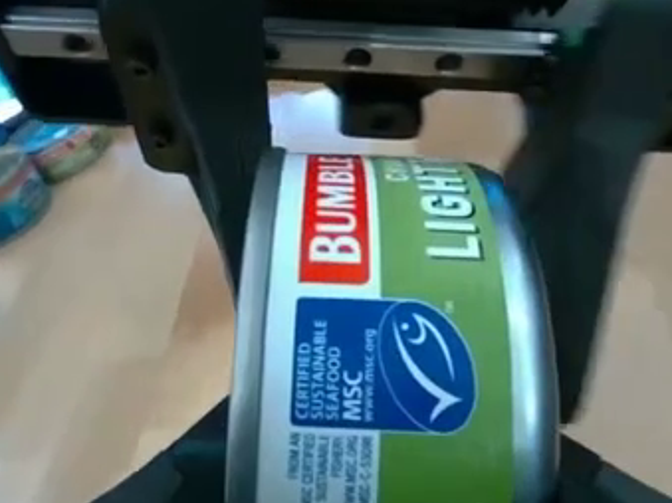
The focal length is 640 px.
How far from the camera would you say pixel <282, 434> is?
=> ~6.4 cm
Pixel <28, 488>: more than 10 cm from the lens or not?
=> Yes
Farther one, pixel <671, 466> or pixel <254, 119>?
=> Pixel <671, 466>
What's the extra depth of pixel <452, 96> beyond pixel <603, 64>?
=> ~30.3 cm
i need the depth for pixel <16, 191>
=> ~48.0 cm
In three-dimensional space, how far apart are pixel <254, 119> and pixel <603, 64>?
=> ~6.5 cm
